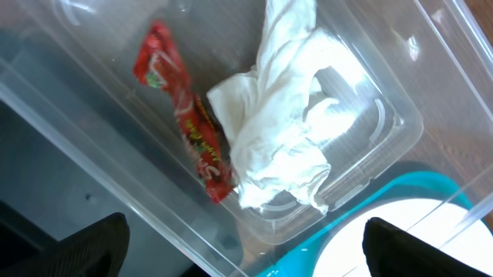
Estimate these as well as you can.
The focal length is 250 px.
The lateral and vertical move bringing the gripper in line with the red wrapper near x=159, y=70 is 67 mm to the left and 36 mm up.
The remaining forward travel before the fingers are even with the red wrapper near x=159, y=70 is 124 mm.
